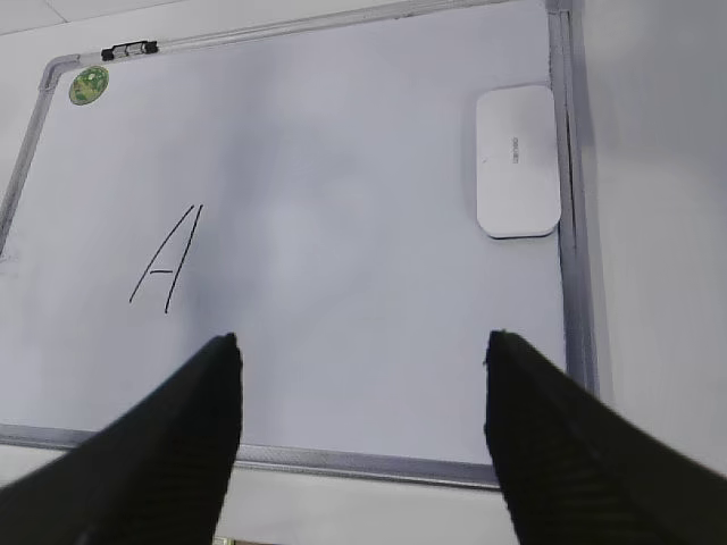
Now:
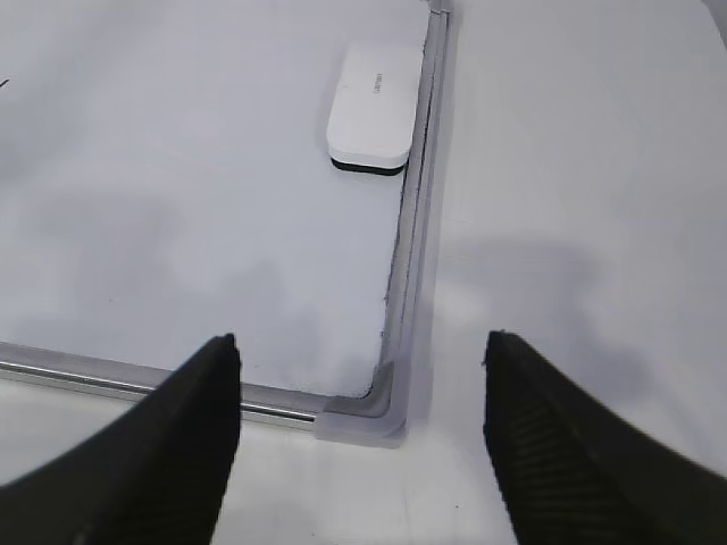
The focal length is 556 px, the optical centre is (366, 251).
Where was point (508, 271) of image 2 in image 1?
[675, 325]
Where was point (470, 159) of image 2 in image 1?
[620, 202]
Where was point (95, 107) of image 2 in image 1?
[282, 220]
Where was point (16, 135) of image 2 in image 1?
[235, 262]
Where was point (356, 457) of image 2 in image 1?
hidden
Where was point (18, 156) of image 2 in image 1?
[244, 282]
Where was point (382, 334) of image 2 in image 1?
hidden
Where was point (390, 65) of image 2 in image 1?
[522, 120]
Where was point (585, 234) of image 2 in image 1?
out of view
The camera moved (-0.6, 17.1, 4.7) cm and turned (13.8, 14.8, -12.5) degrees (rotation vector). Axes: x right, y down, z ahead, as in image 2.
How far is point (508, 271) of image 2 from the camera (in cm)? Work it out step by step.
Match in image 1: (675, 325)
Lens distortion: small
Corrected for the turn = (675, 325) rotated by (-13.8, -14.8, 12.5) degrees = (487, 504)
Shift in y = 504 - 271 = 233 px
Pixels from centre = 504 - 251 = 253 px
Depth = (focal length × move down - pixels from centre × move ahead) / shift = (556 × 17.1 - 253 × 4.7) / 233 = (9507.6 - 1189.1) / 233 = 8318.5 / 233 = 35.7 cm
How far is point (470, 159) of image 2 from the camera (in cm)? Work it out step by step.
Match in image 1: (620, 202)
Lens distortion: small
Corrected for the turn = (620, 202) rotated by (-13.8, -14.8, 12.5) degrees = (455, 373)
Shift in y = 373 - 159 = 214 px
Pixels from centre = 373 - 251 = 122 px
Depth = (focal length × move down - pixels from centre × move ahead) / shift = (556 × 17.1 - 122 × 4.7) / 214 = (9507.6 - 573.4) / 214 = 8934.2 / 214 = 41.7 cm
